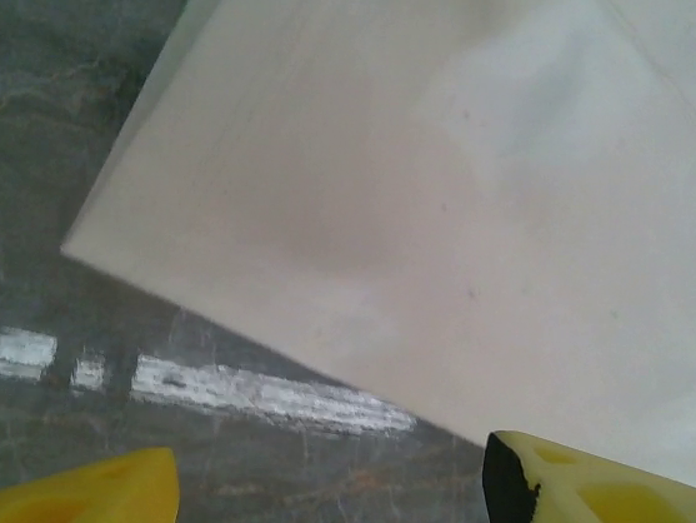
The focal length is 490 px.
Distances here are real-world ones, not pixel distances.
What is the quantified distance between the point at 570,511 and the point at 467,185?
0.317 ft

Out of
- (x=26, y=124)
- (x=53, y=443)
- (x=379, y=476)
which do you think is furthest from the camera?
(x=379, y=476)

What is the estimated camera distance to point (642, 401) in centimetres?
20.0

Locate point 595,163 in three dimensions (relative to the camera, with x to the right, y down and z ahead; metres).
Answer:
(0.076, -0.030, 0.156)

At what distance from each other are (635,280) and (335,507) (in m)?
0.131

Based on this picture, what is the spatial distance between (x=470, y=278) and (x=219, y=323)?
7.7 centimetres

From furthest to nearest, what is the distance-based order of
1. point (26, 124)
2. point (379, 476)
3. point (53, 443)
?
1. point (379, 476)
2. point (53, 443)
3. point (26, 124)

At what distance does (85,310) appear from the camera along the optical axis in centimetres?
11.9

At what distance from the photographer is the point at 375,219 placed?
0.138 metres

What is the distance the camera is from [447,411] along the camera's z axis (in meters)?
0.168

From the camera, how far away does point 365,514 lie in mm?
171

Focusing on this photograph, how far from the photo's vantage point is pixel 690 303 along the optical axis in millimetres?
191

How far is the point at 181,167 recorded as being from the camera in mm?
117

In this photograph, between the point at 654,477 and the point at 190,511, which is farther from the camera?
the point at 190,511

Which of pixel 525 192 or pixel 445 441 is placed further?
pixel 445 441

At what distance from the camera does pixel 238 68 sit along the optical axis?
0.114 metres

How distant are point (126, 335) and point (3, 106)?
59 mm

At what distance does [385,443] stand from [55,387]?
10.2cm

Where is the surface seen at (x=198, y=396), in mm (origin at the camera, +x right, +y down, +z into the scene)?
(-42, 38, 136)

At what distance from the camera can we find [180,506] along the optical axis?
0.145m

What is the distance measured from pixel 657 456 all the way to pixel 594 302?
94mm

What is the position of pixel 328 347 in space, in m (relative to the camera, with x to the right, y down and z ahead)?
(-0.006, 0.025, 0.145)
